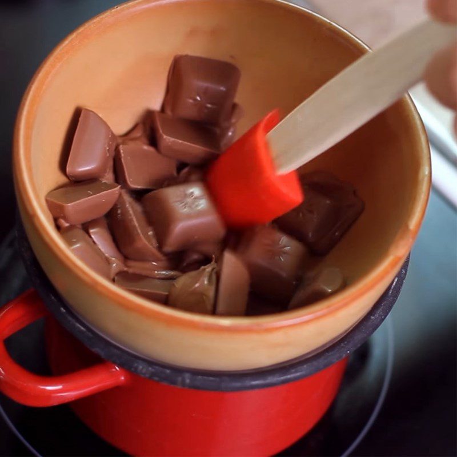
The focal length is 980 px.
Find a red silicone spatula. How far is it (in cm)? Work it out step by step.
Pixel: (316, 128)
Opposite edges: (219, 207), (450, 25)
Size in pixels = √((450 - 219)² + (207 - 25)²) = 294 px
True size ≈ 12.6 cm
Distance = focal length · true size / size in pixels = 980 · 12.6 / 294 = 42.0 cm
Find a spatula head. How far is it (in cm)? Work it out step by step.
Pixel: (252, 180)
Opposite edges: (249, 226), (255, 124)
Size in pixels = √((255 - 249)² + (226 - 124)²) = 102 px
True size ≈ 4.7 cm
Distance = focal length · true size / size in pixels = 980 · 4.7 / 102 = 45.2 cm
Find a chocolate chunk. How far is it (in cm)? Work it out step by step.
Pixel: (323, 212)
Opposite edges: (301, 240), (345, 182)
Size in pixels = √((345 - 301)² + (240 - 182)²) = 73 px
True size ≈ 3.4 cm
Distance = focal length · true size / size in pixels = 980 · 3.4 / 73 = 45.6 cm
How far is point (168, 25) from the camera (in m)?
0.46
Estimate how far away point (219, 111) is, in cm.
49.1
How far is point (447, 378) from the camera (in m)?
0.51
